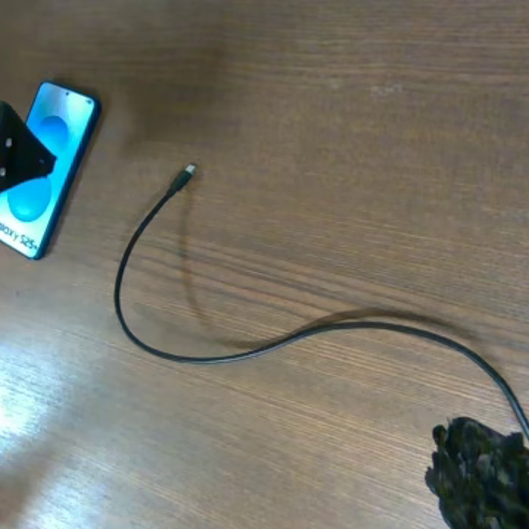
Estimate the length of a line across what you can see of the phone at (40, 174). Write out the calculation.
True size ≈ 15.5 cm
Edges: (13, 247), (72, 92)
Size in pixels = √((72 - 13)² + (247 - 92)²) = 166 px
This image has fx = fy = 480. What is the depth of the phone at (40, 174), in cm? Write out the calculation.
Distance from the camera = focal length × true size / size in pixels = 480 × 15.5 / 166 = 44.8 cm
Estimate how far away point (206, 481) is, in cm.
37.1
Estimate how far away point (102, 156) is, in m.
0.430
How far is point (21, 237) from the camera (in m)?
0.449
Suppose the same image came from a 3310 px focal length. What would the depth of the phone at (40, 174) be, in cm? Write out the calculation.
Distance from the camera = focal length × true size / size in pixels = 3310 × 15.5 / 166 = 309.1 cm
